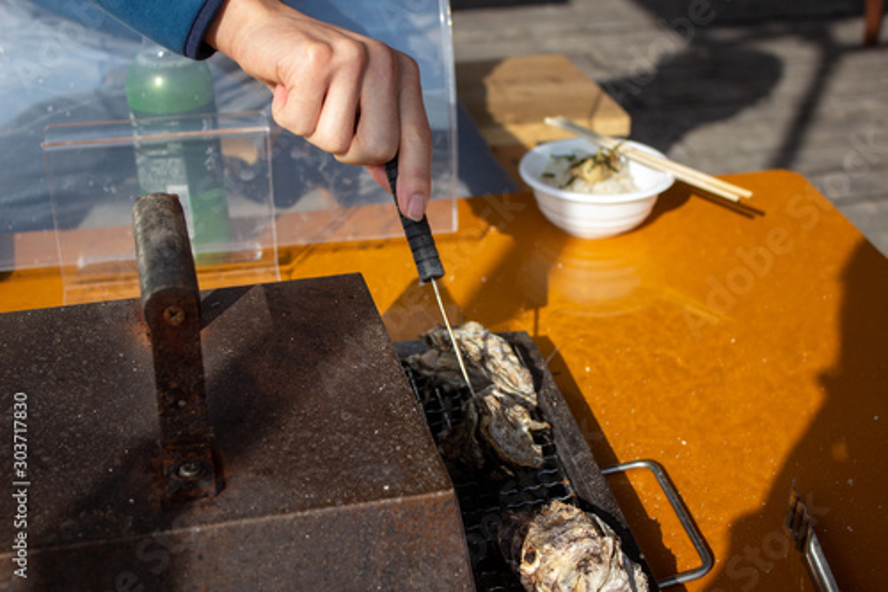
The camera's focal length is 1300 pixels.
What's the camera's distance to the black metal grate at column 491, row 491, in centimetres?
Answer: 82.4 cm
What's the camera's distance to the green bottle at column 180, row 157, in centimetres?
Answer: 105.8 cm
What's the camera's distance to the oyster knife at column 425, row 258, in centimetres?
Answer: 79.5 cm
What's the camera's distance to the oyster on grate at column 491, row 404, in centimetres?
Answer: 84.0 cm
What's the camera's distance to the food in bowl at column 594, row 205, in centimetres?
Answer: 110.6 cm
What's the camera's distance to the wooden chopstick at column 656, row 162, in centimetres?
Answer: 116.1 cm
